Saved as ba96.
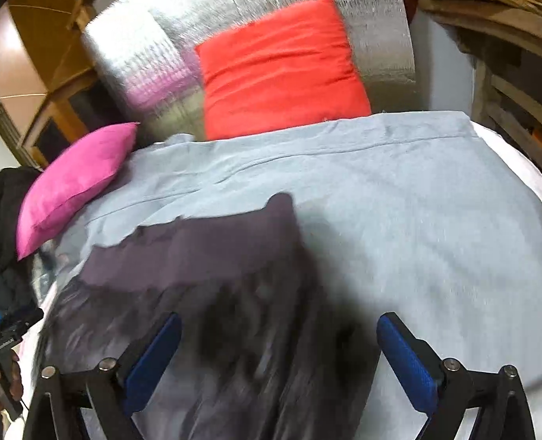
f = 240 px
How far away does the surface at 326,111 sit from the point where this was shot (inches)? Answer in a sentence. The estimated depth of the surface at 326,111 from the camera is 16.2 in.
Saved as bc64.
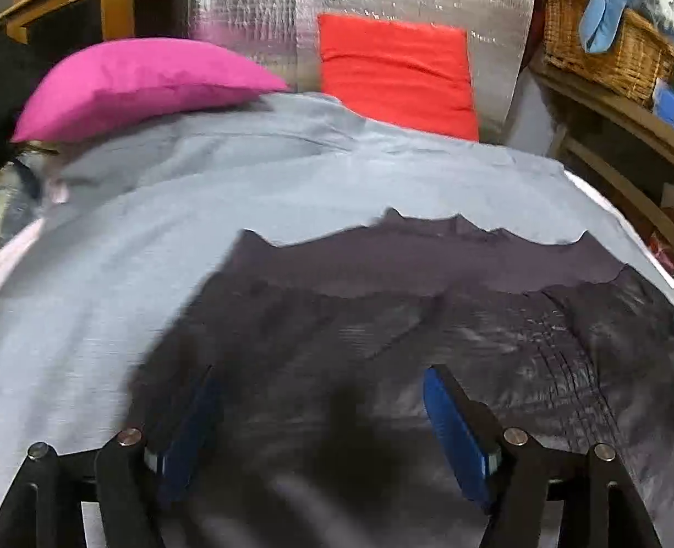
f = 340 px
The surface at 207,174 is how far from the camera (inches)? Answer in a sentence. The camera is separated from the surface at 207,174 by 17.0 in.
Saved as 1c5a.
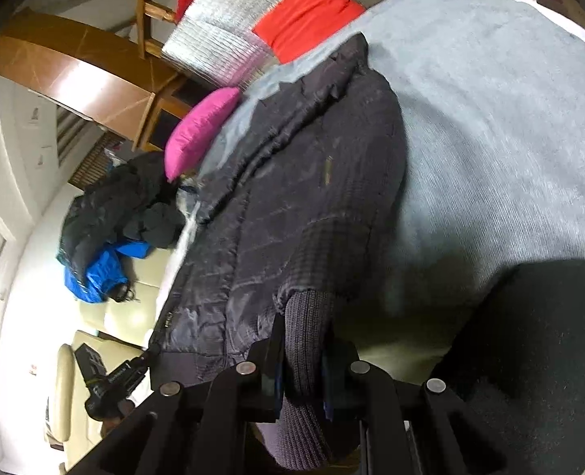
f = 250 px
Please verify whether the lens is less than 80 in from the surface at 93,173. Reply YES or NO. NO
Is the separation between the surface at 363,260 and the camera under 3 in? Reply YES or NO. NO
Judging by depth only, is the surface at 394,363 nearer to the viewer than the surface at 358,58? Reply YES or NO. YES
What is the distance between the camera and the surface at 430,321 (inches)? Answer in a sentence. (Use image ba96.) The camera is separated from the surface at 430,321 by 5.9 in.
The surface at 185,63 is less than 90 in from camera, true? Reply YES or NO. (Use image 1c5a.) YES
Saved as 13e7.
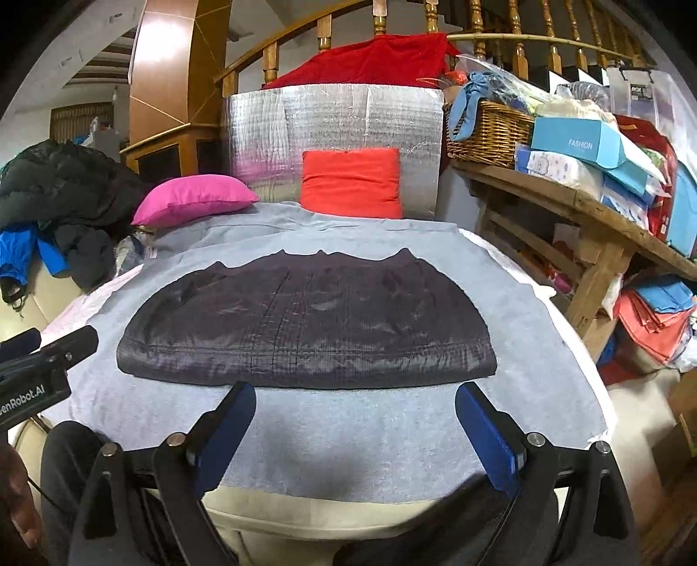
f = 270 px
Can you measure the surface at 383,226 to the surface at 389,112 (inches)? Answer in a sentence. The real-world distance between the surface at 383,226 and the surface at 389,112 is approximately 20.3 in.
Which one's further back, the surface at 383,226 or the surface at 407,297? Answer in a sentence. Looking at the surface at 383,226 and the surface at 407,297, the one further back is the surface at 383,226.
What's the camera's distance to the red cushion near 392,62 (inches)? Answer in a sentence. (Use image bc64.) In camera coordinates, the red cushion near 392,62 has a depth of 26.9 in.
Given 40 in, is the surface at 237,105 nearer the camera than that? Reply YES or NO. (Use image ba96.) YES
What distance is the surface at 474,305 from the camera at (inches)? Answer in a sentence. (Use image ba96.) The surface at 474,305 has a depth from the camera of 5.5 in.
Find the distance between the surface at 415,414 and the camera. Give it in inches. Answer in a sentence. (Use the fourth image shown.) Looking through the camera, the surface at 415,414 is about 10.3 in away.
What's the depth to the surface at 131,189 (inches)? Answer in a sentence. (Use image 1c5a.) The camera sees the surface at 131,189 at a depth of 32.4 in.
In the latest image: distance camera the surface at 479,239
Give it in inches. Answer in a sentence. The range from the camera to the surface at 479,239 is 28.1 in.
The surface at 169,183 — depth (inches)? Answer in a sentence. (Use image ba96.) Looking through the camera, the surface at 169,183 is about 16.0 in away.
